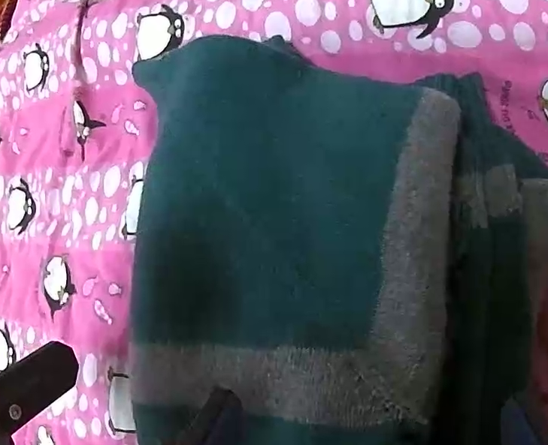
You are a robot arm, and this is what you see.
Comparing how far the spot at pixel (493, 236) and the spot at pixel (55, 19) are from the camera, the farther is the spot at pixel (55, 19).
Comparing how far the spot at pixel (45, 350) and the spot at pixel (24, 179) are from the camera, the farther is the spot at pixel (24, 179).
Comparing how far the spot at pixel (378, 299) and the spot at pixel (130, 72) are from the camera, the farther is the spot at pixel (130, 72).
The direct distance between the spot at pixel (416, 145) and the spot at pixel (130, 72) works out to 26.1 cm.
